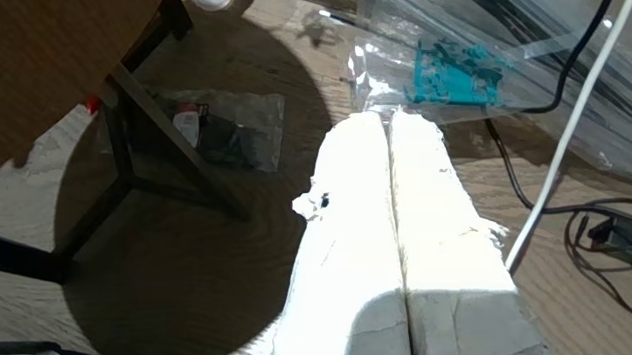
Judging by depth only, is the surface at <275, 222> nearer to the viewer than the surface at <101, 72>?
No

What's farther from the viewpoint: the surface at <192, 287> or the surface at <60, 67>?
The surface at <192, 287>

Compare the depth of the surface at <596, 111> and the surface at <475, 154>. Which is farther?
The surface at <475, 154>

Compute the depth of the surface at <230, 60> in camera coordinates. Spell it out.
Seven hundred fifty-nine millimetres

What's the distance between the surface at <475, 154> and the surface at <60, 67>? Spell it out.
Five hundred thirty-six millimetres

